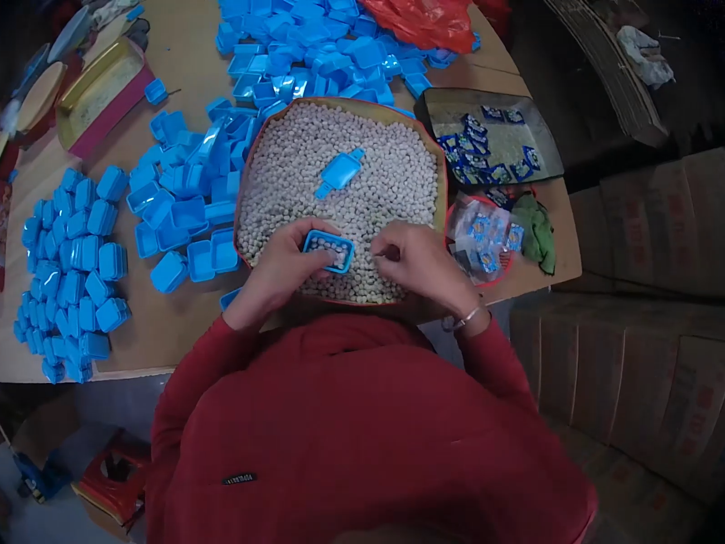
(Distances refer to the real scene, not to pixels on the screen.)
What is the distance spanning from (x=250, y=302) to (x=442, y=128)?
43.5 centimetres

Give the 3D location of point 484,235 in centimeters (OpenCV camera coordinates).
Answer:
(19.6, -5.9, 41.7)

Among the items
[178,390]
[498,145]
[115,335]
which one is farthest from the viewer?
[498,145]

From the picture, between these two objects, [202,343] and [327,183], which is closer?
[202,343]

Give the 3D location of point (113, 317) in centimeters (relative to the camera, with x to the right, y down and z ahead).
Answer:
(-39.5, 6.9, 30.7)

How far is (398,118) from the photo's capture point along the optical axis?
405mm

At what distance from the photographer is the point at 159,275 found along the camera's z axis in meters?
0.327

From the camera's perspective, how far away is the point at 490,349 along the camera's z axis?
12.65 inches

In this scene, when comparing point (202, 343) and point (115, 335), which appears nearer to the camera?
point (202, 343)

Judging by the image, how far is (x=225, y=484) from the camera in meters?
0.141

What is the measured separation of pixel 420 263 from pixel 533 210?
1.057ft

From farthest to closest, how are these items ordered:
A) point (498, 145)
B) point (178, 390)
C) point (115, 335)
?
point (498, 145), point (115, 335), point (178, 390)

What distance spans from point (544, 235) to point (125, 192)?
782mm

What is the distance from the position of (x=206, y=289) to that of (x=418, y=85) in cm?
51.9

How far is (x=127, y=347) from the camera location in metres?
0.346

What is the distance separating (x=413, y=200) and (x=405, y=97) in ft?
0.707

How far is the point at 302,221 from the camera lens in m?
0.317

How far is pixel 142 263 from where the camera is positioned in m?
0.363

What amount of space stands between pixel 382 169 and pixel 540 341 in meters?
1.131

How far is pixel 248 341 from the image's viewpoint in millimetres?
291

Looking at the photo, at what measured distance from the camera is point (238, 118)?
0.353 meters

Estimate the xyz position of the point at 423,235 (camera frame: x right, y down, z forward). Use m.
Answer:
(0.070, -0.042, 0.313)

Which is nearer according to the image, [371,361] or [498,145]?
[371,361]
